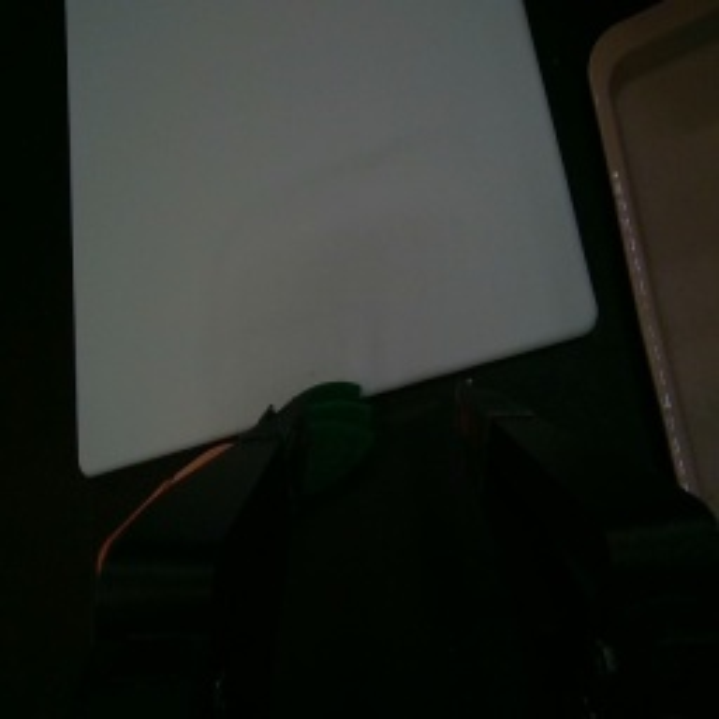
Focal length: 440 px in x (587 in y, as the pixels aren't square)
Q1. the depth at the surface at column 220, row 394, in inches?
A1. 8.7in

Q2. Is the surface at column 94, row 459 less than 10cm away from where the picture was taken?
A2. no

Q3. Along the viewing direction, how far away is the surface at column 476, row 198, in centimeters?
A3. 20.9cm

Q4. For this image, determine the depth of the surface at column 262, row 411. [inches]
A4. 8.5in

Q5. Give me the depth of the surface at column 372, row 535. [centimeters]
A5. 19.9cm

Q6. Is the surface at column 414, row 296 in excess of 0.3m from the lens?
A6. no

